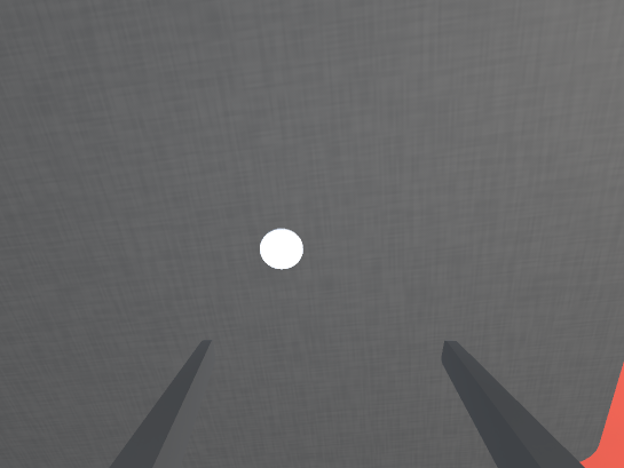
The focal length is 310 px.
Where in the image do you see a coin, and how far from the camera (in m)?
[281, 248], 0.149 m

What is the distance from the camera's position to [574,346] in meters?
0.180

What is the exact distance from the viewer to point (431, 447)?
204 mm

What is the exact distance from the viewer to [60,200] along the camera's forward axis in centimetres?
13.8

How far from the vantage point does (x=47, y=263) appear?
0.486ft

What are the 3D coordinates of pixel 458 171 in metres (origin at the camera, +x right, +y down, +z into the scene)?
(0.066, -0.028, 0.143)

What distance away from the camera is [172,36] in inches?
4.67

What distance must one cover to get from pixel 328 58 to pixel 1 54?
0.434 feet

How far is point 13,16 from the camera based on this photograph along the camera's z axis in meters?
0.113

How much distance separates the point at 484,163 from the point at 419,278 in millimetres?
62

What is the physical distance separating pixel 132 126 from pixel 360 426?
0.690 feet

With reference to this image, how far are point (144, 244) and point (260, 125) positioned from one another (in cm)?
8.1

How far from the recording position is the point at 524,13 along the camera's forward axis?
12.4 centimetres

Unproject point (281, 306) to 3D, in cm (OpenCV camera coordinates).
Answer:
(-1.7, 3.9, 16.3)

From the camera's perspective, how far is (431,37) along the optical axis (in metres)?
0.125
